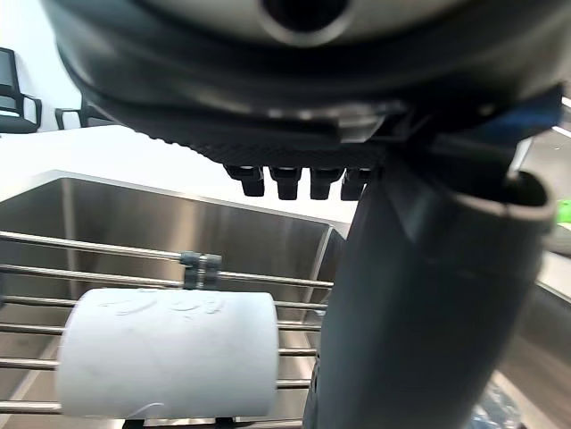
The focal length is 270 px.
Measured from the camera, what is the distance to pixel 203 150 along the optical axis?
0.06 m

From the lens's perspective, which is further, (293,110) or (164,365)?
(164,365)

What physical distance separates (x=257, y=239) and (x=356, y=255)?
34.6cm

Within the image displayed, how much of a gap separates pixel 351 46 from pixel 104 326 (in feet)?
0.58

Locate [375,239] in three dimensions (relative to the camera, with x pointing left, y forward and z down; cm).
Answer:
(-1.6, 5.6, 0.2)

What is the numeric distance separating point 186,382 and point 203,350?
0.02 m

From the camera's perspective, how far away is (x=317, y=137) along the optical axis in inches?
2.00

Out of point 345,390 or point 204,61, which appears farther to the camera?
point 345,390

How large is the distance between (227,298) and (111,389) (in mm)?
75

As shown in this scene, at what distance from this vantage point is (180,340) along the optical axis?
153mm

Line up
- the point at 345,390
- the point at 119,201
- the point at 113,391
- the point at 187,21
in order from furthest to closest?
the point at 119,201, the point at 113,391, the point at 345,390, the point at 187,21

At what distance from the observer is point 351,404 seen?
0.07 m

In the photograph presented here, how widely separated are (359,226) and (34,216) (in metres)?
0.37

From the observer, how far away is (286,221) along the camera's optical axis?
407 mm

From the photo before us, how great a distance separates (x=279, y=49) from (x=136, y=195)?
0.38m

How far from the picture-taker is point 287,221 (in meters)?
0.41

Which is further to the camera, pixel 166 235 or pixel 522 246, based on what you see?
pixel 166 235

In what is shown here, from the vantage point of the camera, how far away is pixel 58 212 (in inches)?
12.60

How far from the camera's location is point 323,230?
0.42m

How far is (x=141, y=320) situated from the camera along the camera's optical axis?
0.510 ft

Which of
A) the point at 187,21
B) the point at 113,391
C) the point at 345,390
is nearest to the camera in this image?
the point at 187,21

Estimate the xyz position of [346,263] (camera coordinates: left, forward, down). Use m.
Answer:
(-0.013, 0.070, 0.009)

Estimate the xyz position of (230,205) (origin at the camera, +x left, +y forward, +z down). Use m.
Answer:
(0.098, 0.384, -0.032)
